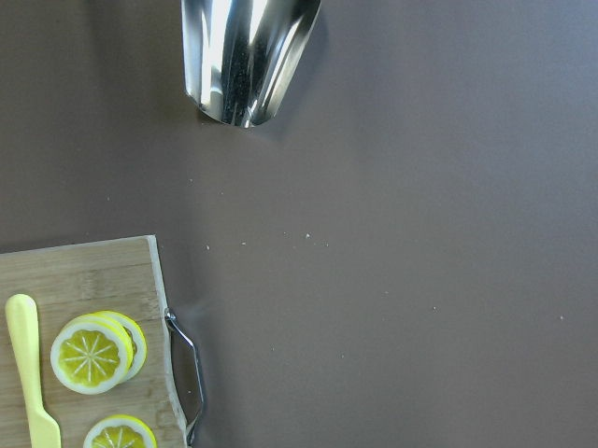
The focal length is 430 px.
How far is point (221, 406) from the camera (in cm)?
36.5
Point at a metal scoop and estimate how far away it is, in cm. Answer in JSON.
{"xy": [244, 46], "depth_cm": 31.3}
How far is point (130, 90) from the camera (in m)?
0.337
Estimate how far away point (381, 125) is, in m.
0.347
